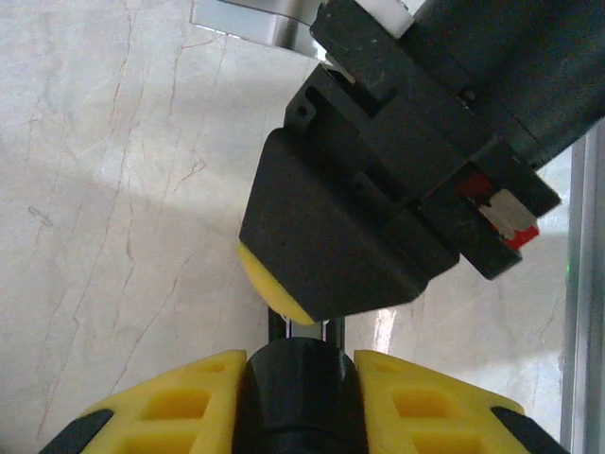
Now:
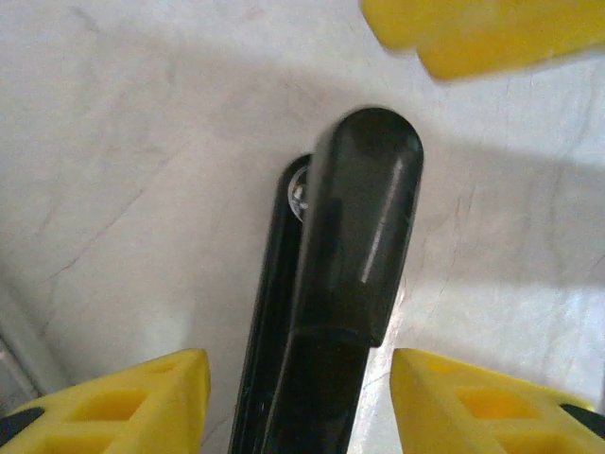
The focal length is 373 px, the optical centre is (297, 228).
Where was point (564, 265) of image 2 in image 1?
[515, 338]
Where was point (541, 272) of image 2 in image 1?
[495, 351]
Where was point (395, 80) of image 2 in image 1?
hidden
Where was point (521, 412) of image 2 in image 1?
on the gripper
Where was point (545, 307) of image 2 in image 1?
[502, 382]
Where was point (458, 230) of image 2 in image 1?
[416, 330]
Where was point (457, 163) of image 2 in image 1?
hidden
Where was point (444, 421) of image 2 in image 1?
on the gripper
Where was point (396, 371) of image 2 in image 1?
on the gripper
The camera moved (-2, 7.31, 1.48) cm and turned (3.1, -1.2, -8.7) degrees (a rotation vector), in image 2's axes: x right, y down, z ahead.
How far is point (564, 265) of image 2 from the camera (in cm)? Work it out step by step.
Same point in image 1: (515, 338)
Lens distortion: small
Corrected for the turn = (515, 338) rotated by (-3.1, 1.2, 8.7) degrees = (509, 395)
Disparity in y = 395 − 265 = 130 px
Pixels from centre = 395 − 228 = 167 px
Depth = (focal length × move down − pixels from centre × move ahead) ÷ disparity = (373 × 7.31 − 167 × 1.48) ÷ 130 = (2726.63 − 247.16) ÷ 130 = 2479.47 ÷ 130 = 19.1 cm
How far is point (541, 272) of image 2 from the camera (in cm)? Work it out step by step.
Same point in image 1: (495, 351)
Lens distortion: small
Corrected for the turn = (495, 351) rotated by (-3.1, 1.2, 8.7) degrees = (486, 406)
Disparity in y = 406 − 272 = 134 px
Pixels from centre = 406 − 228 = 178 px
Depth = (focal length × move down − pixels from centre × move ahead) ÷ disparity = (373 × 7.31 − 178 × 1.48) ÷ 134 = (2726.63 − 263.44) ÷ 134 = 2463.19 ÷ 134 = 18.4 cm
